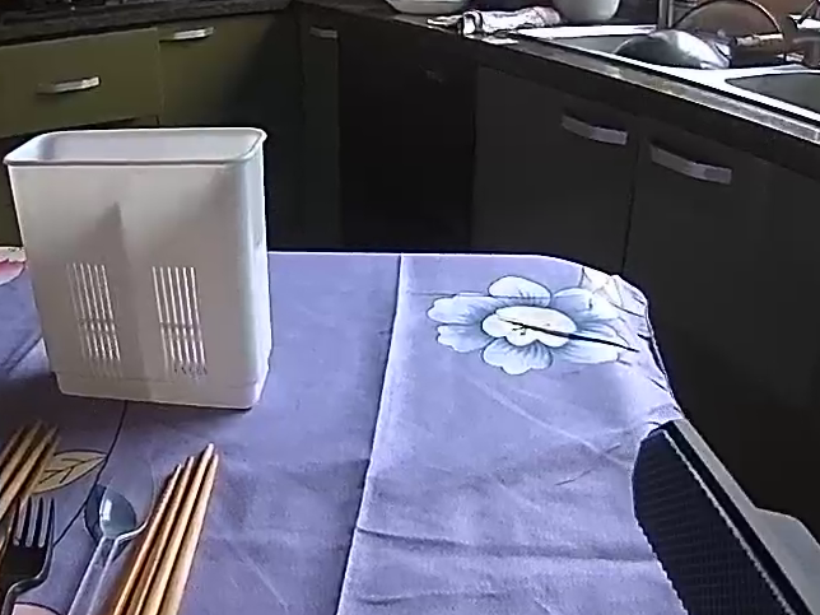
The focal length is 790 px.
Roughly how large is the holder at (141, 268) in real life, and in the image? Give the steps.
True size: about 16.9 cm
Edges: (134, 129), (143, 403)
Size in the image = sqrt((143 - 134)^2 + (403 - 129)^2) = 274 px
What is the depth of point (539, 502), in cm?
37.5
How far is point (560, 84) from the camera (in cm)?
109.2
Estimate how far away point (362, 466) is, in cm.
41.1
